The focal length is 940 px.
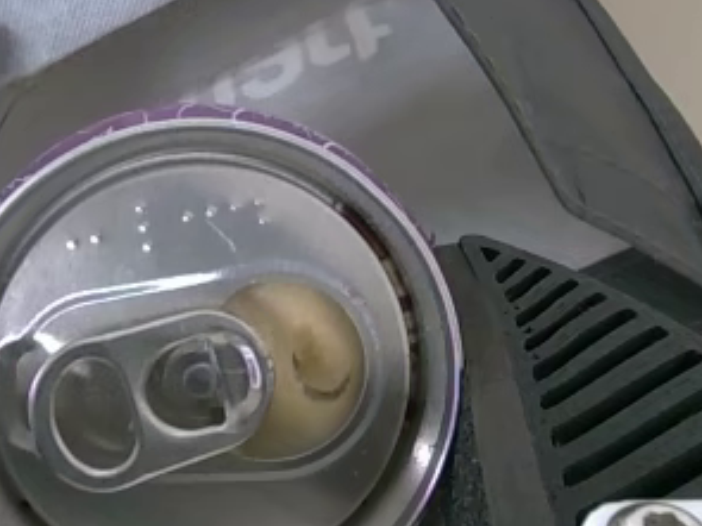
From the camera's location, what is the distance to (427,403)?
0.099m

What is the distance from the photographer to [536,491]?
7.9 cm

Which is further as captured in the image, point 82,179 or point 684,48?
point 684,48

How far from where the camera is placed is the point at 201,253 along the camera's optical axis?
97mm

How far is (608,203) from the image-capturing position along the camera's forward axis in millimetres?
195

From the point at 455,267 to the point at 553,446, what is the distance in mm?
33

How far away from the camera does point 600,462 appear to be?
8.3 centimetres

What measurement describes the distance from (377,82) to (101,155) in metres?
0.293

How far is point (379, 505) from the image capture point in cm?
9.9

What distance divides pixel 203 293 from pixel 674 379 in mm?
46

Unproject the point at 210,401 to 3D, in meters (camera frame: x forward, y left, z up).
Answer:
(0.095, 0.014, -0.014)

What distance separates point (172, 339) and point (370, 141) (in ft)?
0.927

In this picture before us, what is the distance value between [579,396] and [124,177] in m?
0.050

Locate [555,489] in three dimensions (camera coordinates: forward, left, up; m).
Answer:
(0.079, -0.017, -0.018)

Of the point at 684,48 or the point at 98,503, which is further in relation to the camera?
the point at 684,48

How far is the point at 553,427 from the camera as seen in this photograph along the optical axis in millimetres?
87

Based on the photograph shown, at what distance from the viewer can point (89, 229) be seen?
0.097 m

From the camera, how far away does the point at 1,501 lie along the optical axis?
0.308 ft

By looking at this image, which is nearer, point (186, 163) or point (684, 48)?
point (186, 163)

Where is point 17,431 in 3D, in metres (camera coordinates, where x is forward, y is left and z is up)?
(0.095, 0.034, -0.017)
